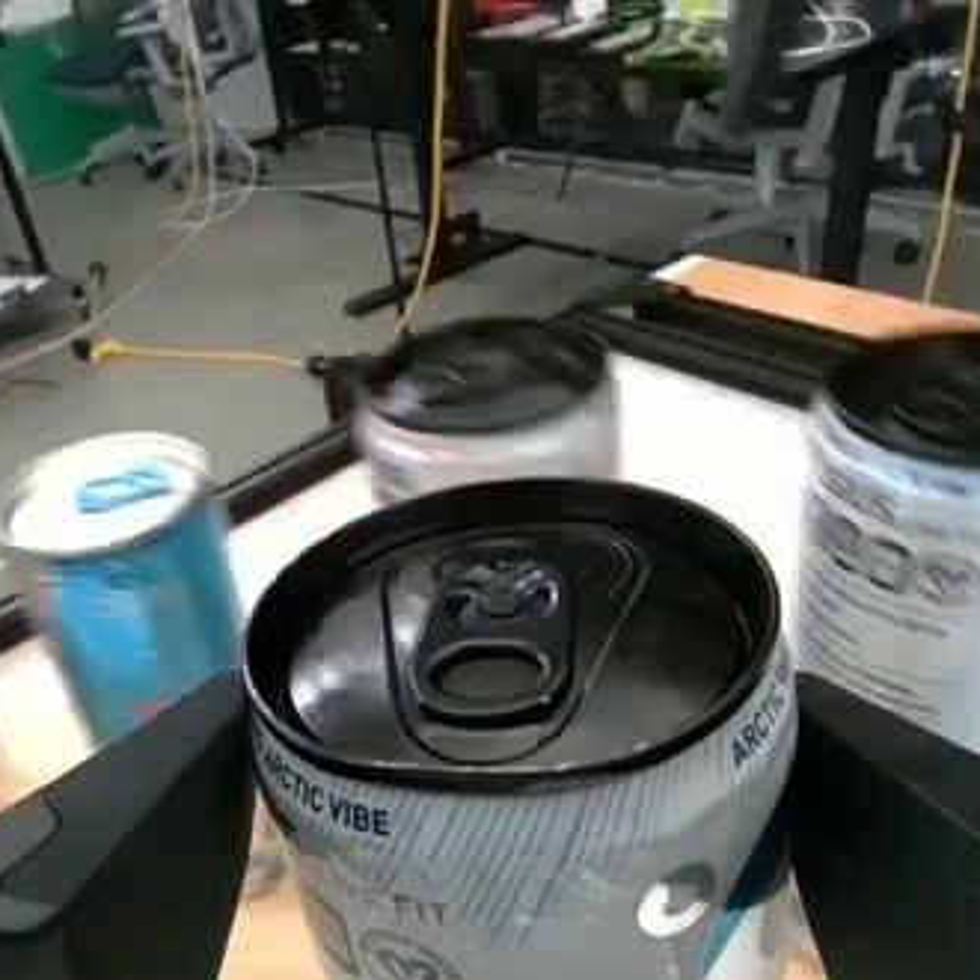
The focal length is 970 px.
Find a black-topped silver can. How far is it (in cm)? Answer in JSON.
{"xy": [518, 666], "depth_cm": 8.9}
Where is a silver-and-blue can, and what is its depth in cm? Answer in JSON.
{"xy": [108, 524], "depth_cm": 22.4}
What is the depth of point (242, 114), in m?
4.83
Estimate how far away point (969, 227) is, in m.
2.86
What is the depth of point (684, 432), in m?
0.57
